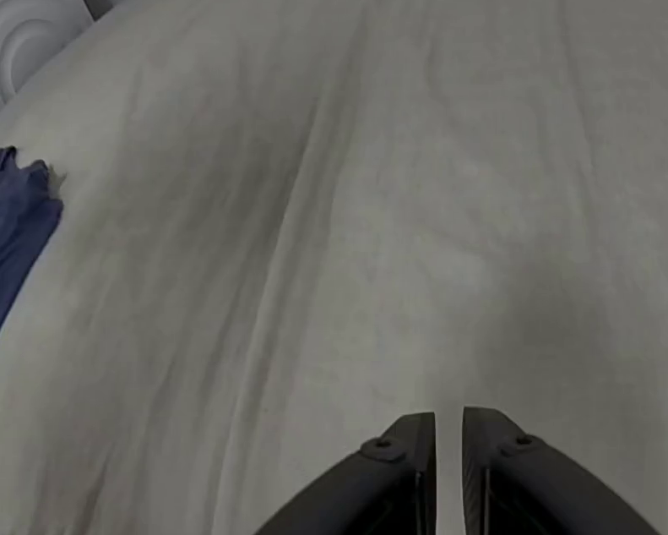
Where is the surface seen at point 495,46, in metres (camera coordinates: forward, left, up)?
(0.393, -0.143, 0.205)

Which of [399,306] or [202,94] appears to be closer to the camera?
[399,306]

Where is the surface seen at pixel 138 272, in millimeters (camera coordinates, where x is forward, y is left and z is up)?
(373, 157, -7)

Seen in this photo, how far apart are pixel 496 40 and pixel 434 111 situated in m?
0.119

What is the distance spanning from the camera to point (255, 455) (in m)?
0.252

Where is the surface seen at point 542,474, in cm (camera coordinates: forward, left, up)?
(7.5, -3.5, -3.8)

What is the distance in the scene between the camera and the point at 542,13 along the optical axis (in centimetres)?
40.7

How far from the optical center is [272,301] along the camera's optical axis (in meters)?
0.308

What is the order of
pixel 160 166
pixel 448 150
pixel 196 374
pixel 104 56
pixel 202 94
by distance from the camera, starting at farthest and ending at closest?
pixel 104 56 > pixel 202 94 > pixel 160 166 > pixel 448 150 > pixel 196 374

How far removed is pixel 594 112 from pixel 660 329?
181mm

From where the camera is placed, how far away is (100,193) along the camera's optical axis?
46.7cm

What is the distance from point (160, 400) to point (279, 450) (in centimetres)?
9.5

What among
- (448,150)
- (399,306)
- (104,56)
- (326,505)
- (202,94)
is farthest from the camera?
(104,56)

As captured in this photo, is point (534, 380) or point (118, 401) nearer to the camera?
point (534, 380)

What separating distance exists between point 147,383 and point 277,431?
0.106 meters

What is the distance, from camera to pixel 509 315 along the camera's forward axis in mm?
244

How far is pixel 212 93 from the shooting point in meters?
0.511

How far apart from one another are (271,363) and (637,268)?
216 millimetres

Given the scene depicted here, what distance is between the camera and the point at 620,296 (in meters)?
0.224

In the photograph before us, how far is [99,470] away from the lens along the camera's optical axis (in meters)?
0.280

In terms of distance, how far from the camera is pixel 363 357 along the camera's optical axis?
0.863ft

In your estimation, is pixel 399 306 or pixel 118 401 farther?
pixel 118 401

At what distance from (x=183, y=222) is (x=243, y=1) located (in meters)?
0.499
